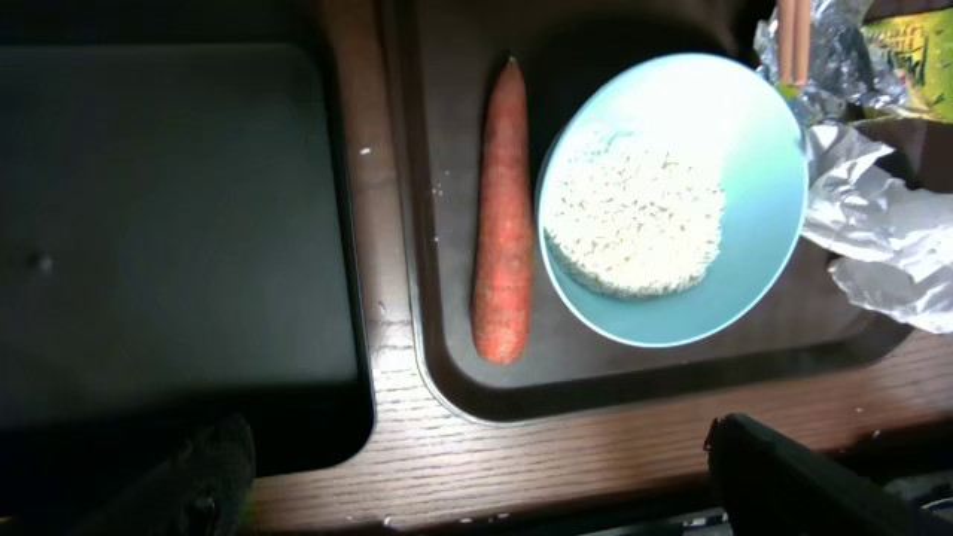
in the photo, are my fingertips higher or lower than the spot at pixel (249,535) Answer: Higher.
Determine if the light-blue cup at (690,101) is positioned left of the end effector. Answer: Nope.
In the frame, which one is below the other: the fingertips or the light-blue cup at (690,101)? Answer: The fingertips.
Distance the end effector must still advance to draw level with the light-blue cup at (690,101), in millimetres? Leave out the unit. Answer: 149
